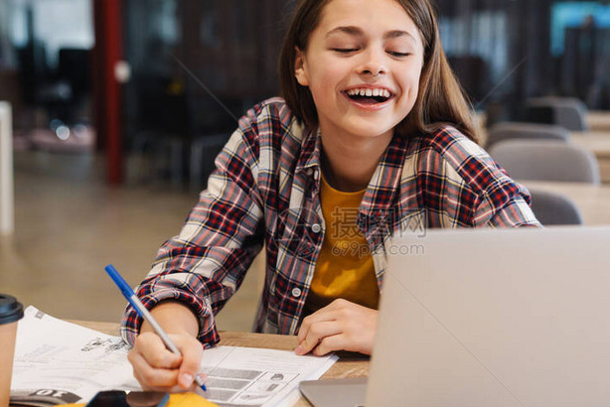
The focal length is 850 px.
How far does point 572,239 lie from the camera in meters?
0.77

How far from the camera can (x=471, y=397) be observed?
2.76 feet

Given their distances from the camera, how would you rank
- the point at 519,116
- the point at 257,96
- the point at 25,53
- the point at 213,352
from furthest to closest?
the point at 25,53
the point at 257,96
the point at 519,116
the point at 213,352

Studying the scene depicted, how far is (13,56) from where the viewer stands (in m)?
11.5

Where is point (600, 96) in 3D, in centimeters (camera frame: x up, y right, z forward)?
(110, 304, 864)

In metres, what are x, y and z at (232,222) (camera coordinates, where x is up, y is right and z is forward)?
(-0.04, -0.13, 1.54)

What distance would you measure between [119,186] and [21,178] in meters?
1.10

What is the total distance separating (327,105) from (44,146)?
9871 mm

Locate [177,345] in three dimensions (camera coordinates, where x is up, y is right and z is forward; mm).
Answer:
(-180, -161, 1077)

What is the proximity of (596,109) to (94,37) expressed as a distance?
5.61 meters

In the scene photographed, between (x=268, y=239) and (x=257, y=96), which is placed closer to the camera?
(x=268, y=239)

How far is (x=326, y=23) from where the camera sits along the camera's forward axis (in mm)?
1504

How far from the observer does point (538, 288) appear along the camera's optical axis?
2.60 feet

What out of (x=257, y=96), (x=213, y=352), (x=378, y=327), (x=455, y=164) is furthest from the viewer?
(x=257, y=96)

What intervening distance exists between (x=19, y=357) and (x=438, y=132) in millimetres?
794

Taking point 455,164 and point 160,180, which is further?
point 160,180

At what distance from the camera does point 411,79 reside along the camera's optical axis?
146 cm

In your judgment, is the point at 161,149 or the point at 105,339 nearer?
the point at 105,339

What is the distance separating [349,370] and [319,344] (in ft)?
0.26

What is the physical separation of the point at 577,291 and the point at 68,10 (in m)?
11.8

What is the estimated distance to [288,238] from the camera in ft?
5.15

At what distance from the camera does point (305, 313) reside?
1.58 m

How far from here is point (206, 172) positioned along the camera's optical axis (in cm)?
765
